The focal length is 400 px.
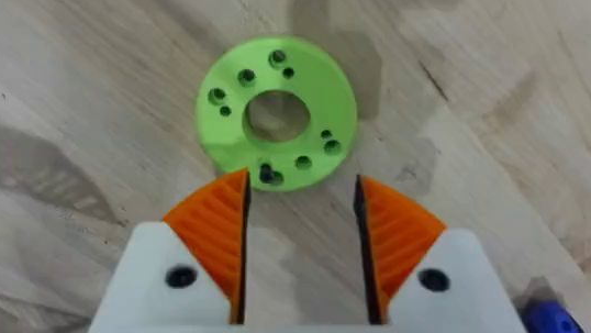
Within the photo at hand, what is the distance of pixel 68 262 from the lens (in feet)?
0.93

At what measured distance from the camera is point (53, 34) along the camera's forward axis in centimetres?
21.7

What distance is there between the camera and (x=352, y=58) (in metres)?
0.22

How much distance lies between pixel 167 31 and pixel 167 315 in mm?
153

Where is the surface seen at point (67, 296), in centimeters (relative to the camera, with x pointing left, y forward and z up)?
(16.9, 29.6, -9.6)

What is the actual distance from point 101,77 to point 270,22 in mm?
100

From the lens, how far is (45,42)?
21.9 centimetres

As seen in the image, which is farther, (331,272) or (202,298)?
(331,272)

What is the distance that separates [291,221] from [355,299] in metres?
0.09

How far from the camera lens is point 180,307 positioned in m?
0.13

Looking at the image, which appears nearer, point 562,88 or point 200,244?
point 200,244

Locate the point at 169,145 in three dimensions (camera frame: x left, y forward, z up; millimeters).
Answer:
(77, 245, 13)

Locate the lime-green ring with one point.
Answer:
(276, 112)

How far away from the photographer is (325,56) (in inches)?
8.11

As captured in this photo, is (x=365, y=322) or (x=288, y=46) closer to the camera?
(x=288, y=46)

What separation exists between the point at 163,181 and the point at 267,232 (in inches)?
2.99

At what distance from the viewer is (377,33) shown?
217 millimetres

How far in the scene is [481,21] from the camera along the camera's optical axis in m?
0.21
